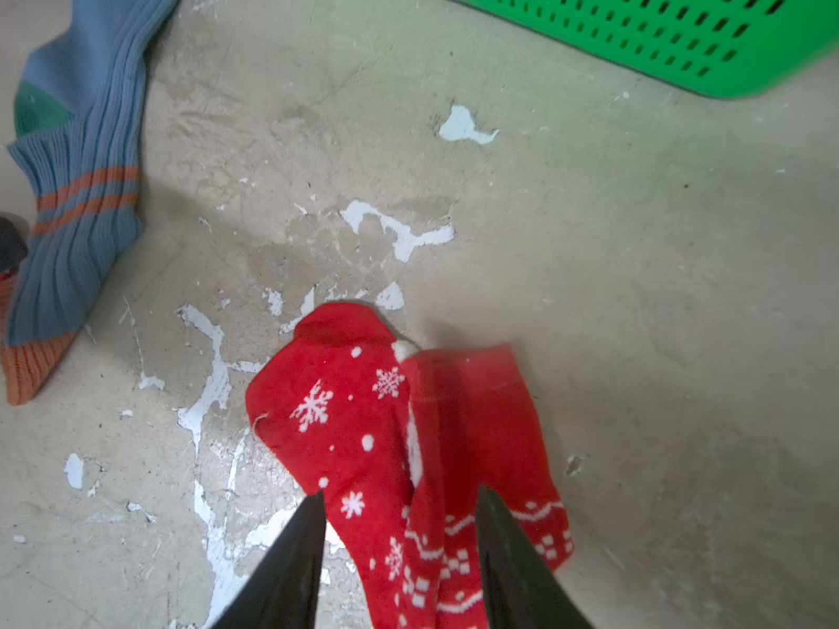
**Question:** Using the camera on my hand, how far up or down is the blue sock at (x=80, y=218) from where I point, in millimetres? A rough figure will do.
**Answer:** In the gripper's frame, the blue sock at (x=80, y=218) sits relative to its pointing line, up or down, at 43 millimetres up.

**Question:** Is the blue sock at (x=80, y=218) to the gripper's left or to its right?
**Answer:** Relative to my fingers, the blue sock at (x=80, y=218) is on my left.

**Question:** How far is the red sock at (x=358, y=415) from the end effector fingertips, in millimetres? A rough figure will do.
**Answer:** The gap from the gripper tips to the red sock at (x=358, y=415) is around 76 millimetres.

**Question:** How much reach is still needed along the approach axis to get level with the blue sock at (x=80, y=218), in millimetres? A rough figure will do.
**Answer:** The forward distance from the fingertips along the approach axis to the blue sock at (x=80, y=218) is 137 millimetres.

